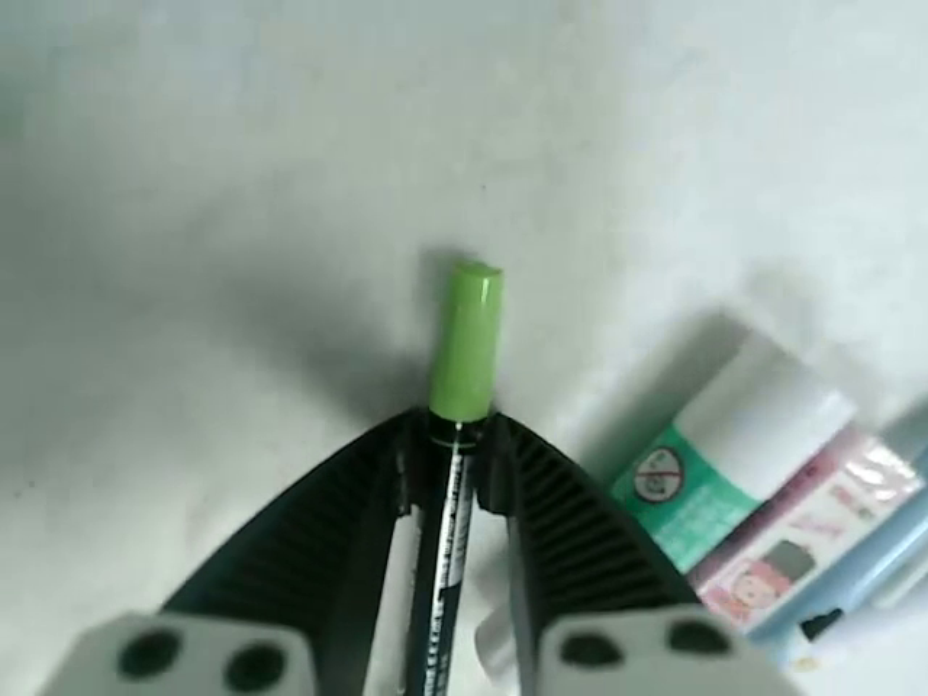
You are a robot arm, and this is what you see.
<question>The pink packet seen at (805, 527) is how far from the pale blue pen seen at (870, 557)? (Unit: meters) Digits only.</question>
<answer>0.020</answer>
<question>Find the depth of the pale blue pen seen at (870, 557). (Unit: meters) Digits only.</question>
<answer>0.135</answer>
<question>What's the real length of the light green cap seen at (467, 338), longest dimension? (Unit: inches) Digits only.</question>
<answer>1.2</answer>
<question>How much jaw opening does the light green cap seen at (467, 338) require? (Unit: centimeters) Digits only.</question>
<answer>1.1</answer>
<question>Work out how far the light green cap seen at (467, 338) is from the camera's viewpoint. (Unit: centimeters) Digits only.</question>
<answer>11.7</answer>
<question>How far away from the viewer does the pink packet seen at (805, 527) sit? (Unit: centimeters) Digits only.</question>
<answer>12.9</answer>
